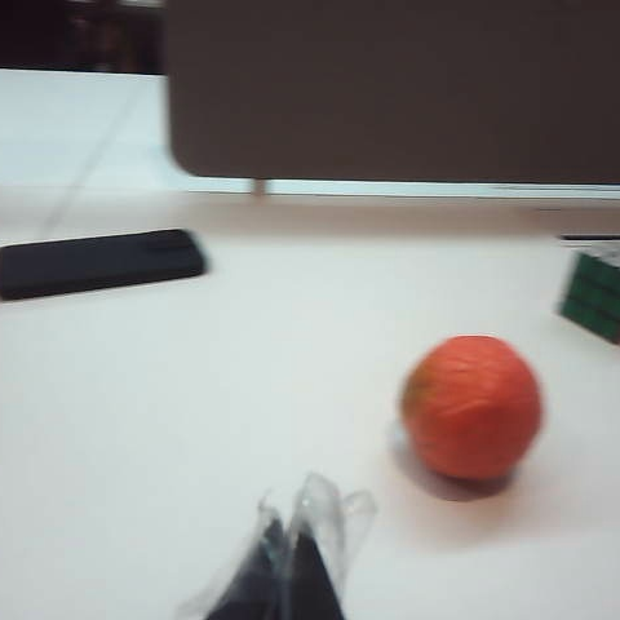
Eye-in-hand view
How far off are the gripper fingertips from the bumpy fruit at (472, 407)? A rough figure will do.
20 cm
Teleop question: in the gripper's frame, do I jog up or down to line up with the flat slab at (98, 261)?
down
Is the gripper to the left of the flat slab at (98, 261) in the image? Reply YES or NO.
NO
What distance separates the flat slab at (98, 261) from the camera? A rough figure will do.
48 cm
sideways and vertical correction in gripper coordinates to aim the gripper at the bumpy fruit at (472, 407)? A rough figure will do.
right 7 cm, down 10 cm
